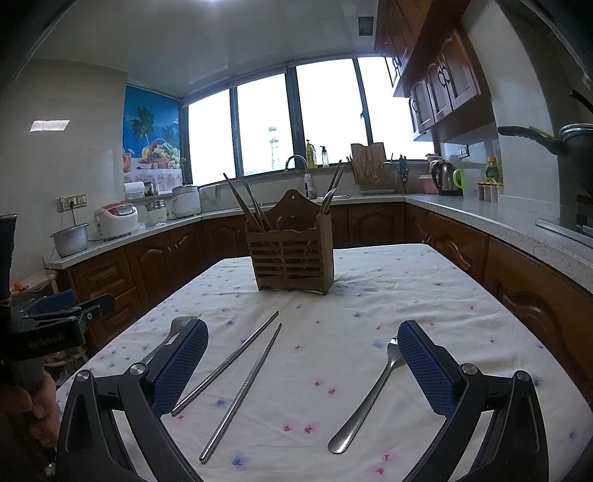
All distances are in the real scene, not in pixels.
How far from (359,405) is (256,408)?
0.094 metres

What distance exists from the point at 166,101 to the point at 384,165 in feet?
7.803

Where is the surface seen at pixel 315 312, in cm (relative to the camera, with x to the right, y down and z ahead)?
(2.2, 8.8, 34.1)

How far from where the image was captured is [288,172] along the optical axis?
190.9cm

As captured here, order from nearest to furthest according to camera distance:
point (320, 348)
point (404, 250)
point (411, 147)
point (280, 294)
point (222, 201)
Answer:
point (320, 348) → point (280, 294) → point (404, 250) → point (411, 147) → point (222, 201)

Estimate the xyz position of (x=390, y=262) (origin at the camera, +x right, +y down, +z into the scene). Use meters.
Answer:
(0.207, 0.018, 0.498)

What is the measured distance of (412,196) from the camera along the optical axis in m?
1.227

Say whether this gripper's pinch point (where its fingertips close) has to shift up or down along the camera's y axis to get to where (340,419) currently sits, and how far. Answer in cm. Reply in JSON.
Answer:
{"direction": "down", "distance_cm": 10.4}

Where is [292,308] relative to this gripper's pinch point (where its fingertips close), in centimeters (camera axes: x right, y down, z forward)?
(-1.4, 5.0, 23.0)

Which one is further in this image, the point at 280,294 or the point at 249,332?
the point at 280,294

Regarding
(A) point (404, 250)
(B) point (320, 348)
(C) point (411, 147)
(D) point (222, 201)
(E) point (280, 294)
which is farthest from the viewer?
(D) point (222, 201)

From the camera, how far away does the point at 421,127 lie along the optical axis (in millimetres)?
1308

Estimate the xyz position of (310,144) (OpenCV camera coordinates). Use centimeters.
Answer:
(8.2, -94.6, 181.4)

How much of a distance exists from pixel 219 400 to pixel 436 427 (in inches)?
7.92

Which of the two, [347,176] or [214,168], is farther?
[214,168]

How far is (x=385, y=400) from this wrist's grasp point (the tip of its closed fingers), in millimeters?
126

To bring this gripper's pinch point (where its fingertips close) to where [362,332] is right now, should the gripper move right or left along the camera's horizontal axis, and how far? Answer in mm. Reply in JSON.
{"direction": "right", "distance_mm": 78}

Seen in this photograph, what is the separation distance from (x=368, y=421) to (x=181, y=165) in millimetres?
2759

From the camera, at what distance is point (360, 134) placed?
6.072ft

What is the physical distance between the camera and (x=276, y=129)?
2.004m

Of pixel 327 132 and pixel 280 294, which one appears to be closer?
pixel 280 294

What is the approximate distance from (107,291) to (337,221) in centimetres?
136.9

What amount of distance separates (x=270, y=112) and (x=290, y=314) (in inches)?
88.19

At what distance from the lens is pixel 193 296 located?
1.440 feet

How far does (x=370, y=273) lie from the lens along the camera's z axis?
453 mm

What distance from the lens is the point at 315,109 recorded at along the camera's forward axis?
73.53 inches

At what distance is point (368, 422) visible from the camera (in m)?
0.146
